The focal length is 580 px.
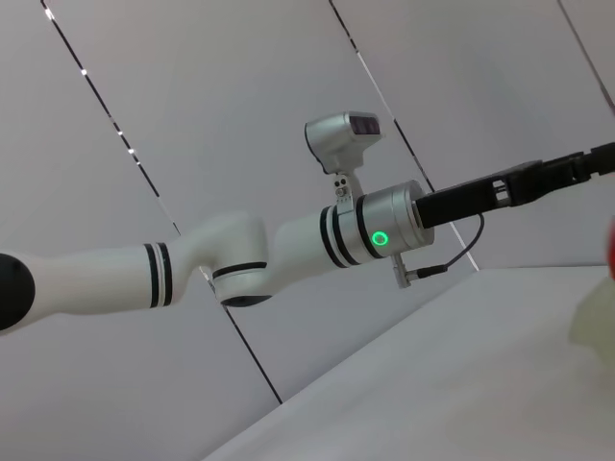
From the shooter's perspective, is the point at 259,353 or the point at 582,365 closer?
the point at 582,365

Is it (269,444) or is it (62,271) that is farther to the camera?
(269,444)

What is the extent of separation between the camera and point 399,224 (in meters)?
0.517

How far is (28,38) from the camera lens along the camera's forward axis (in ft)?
2.814

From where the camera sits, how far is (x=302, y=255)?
563mm

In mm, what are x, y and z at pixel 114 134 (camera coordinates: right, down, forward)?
(-300, -147, 884)

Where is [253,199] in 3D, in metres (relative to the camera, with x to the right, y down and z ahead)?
(-0.099, -0.053, 0.942)

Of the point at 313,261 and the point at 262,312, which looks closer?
the point at 313,261

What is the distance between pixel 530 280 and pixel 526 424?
1.202 ft

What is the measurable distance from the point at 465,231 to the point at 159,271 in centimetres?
60.7

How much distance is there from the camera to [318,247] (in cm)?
55.4

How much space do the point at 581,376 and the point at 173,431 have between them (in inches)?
23.53

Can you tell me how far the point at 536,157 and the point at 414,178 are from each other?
0.282 m

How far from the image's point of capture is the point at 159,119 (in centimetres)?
90.5

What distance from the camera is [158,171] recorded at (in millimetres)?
902

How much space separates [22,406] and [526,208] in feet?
2.521

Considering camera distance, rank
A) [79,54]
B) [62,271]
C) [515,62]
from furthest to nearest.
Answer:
[79,54] > [515,62] > [62,271]

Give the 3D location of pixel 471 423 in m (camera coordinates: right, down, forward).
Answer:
(0.151, 0.184, 0.564)

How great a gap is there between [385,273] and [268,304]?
0.211m

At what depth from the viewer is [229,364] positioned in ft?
3.002

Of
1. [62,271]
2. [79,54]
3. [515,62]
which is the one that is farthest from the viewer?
[79,54]

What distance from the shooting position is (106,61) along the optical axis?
0.888 metres

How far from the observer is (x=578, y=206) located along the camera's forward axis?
0.744 metres
